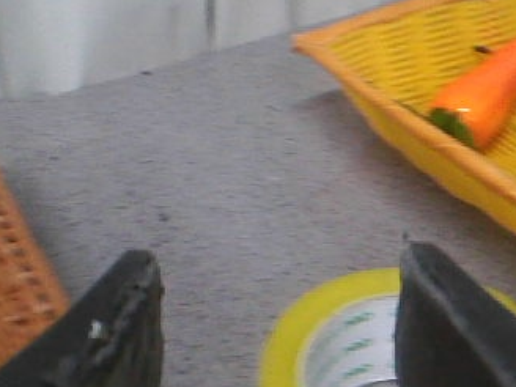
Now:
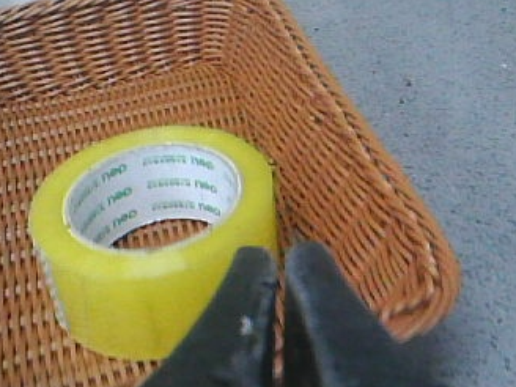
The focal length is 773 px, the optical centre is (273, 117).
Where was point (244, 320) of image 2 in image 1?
on the gripper
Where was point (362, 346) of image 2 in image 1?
on the gripper
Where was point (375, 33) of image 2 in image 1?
[126, 155]
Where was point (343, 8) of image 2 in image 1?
[89, 126]
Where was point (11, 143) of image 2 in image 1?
out of view
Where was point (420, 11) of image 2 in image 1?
[179, 120]
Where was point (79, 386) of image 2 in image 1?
out of view
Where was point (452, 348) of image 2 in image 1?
out of view
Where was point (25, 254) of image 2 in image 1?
out of view
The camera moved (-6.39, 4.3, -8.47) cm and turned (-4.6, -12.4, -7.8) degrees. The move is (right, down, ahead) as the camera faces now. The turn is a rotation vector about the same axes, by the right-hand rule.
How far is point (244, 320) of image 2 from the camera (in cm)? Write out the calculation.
In image 1: it moves with the camera, so can't triangulate
Depth by eye ~ 8.6 cm
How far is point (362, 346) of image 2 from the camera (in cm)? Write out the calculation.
In image 1: it moves with the camera, so can't triangulate
Depth by eye ~ 8.1 cm
